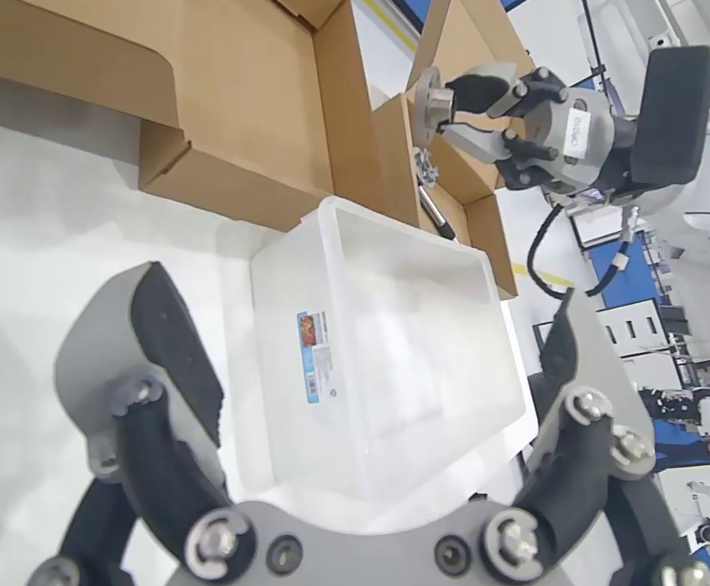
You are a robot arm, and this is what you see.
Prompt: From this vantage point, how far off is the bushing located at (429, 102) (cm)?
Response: 27.3 cm

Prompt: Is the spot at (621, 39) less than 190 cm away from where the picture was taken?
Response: No

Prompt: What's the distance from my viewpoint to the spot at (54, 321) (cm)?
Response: 22.0 cm

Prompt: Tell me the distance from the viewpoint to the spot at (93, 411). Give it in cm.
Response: 8.4 cm

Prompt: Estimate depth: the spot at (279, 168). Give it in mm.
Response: 393 mm

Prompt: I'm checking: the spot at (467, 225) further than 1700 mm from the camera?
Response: No

